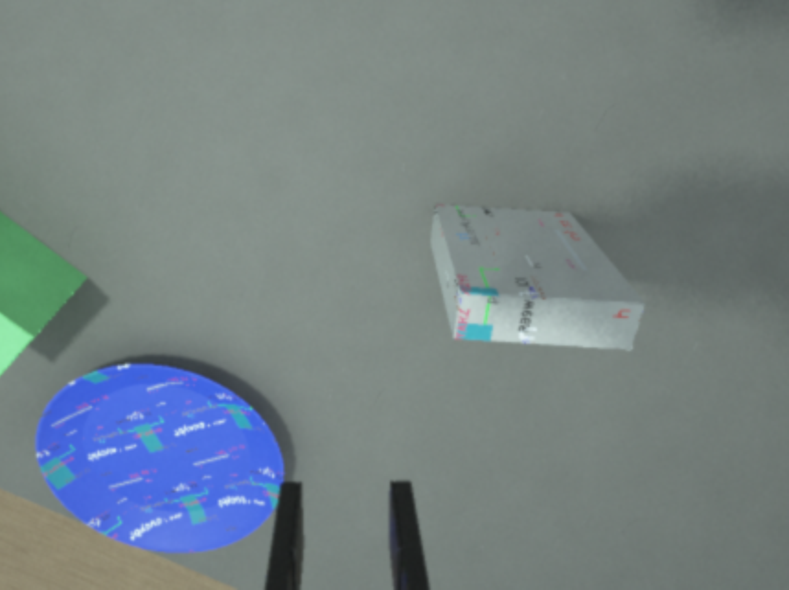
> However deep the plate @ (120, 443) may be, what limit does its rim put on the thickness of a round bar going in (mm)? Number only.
172
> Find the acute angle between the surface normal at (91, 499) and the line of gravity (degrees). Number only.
30
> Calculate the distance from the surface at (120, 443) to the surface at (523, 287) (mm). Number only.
321
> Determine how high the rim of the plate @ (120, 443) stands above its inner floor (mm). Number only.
15
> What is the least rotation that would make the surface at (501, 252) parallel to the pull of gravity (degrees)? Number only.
0
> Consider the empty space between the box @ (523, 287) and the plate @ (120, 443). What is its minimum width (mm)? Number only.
160
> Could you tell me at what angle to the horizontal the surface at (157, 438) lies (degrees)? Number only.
0
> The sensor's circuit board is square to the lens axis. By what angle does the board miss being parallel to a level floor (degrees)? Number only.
29
